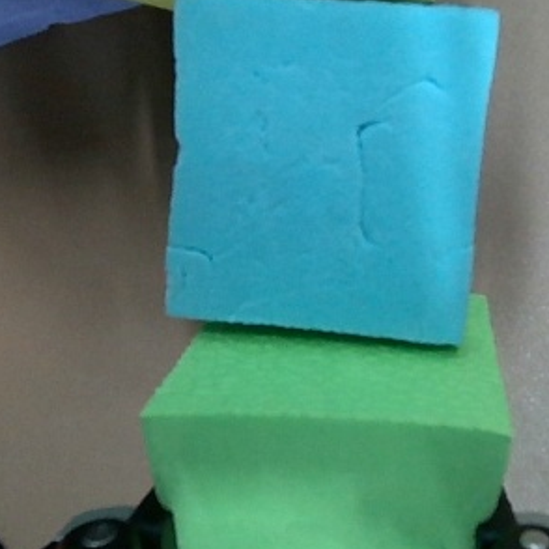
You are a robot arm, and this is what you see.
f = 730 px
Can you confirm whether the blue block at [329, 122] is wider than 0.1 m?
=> No
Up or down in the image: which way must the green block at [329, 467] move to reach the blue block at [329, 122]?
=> up
